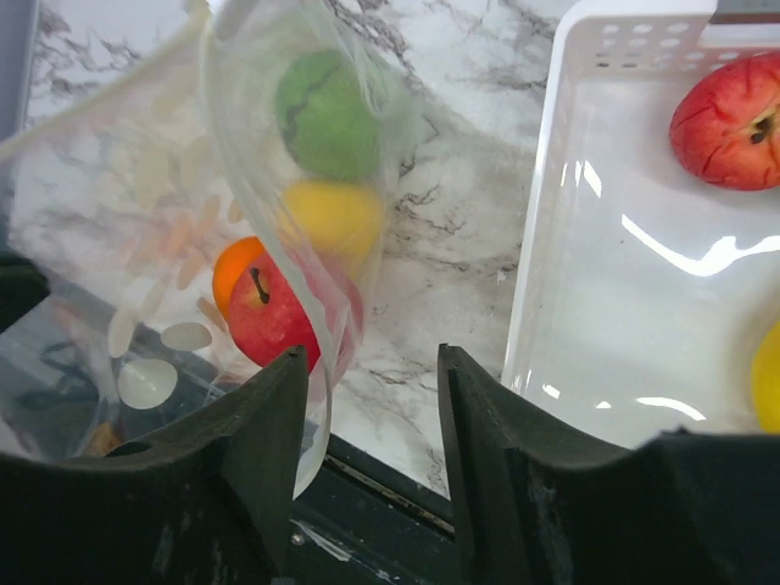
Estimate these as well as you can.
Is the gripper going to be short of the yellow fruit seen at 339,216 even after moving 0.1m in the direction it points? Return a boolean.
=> True
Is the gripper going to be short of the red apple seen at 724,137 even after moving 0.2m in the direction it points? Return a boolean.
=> False
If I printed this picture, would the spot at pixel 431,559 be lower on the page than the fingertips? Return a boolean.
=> True
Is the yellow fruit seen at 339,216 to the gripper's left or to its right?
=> left
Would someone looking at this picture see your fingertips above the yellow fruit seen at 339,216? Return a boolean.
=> False
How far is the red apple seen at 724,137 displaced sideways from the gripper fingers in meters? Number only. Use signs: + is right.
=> 0.163
